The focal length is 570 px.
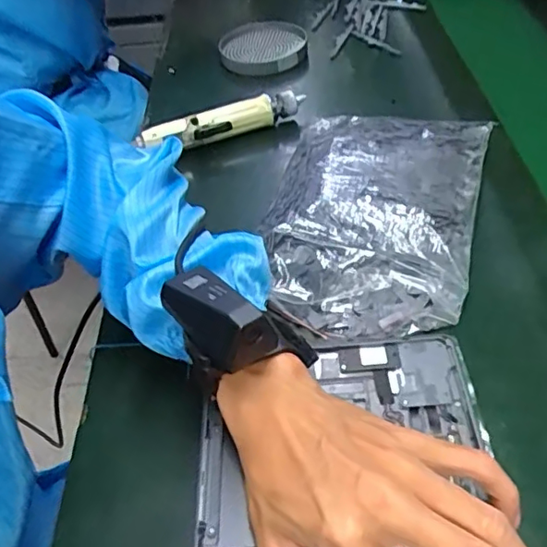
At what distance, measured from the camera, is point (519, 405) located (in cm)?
37.6

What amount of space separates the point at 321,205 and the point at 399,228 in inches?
2.75

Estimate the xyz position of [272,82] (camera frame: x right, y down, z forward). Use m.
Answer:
(-0.002, -0.238, 0.706)

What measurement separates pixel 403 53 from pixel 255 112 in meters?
0.250

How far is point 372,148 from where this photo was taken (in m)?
0.543

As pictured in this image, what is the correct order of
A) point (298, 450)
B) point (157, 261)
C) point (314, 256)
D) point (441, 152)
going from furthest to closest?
1. point (441, 152)
2. point (314, 256)
3. point (157, 261)
4. point (298, 450)

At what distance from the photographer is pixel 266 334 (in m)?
0.295

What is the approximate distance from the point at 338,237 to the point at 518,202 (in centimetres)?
18.4

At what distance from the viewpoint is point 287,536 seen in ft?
0.920

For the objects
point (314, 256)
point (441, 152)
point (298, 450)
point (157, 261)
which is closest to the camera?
point (298, 450)

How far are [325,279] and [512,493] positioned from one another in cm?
20.6

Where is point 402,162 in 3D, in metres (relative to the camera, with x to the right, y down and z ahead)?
(0.117, -0.101, 0.515)

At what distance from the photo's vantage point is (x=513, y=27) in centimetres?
79.6

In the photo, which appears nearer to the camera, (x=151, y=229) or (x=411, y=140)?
(x=151, y=229)

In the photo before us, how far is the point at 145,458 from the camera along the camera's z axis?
15.68 inches

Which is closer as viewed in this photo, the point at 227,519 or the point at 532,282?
the point at 227,519

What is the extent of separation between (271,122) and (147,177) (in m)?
0.269

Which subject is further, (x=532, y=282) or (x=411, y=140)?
(x=411, y=140)

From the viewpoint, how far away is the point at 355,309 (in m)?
0.443

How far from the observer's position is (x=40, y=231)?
0.350 meters

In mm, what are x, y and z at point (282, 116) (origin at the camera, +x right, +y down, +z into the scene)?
(10, -177, 639)

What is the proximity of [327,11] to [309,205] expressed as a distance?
485mm

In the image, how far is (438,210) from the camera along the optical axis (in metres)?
0.476
